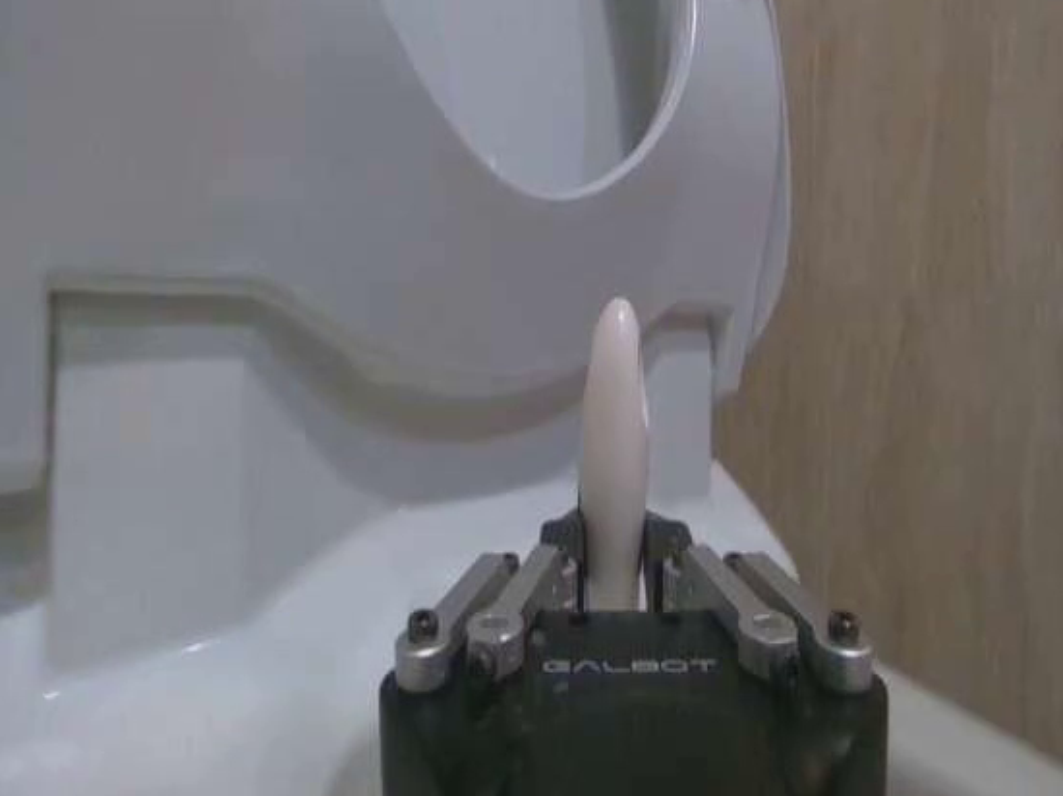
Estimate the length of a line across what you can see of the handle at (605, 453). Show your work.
Actual size ≈ 2.0 cm
Edges: (583, 453), (648, 455)
Apparent size = sqrt((648 - 583)^2 + (455 - 453)^2) = 65 px
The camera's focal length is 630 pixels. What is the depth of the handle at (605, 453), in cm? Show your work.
Distance = focal length * actual size / apparent size = 630 * 2.0 / 65 = 19.4 cm
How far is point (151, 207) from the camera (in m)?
0.19
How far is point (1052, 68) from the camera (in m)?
0.54
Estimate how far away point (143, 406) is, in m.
0.20
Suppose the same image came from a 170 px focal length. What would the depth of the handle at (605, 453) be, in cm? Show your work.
Distance = focal length * actual size / apparent size = 170 * 2.0 / 65 = 5.2 cm
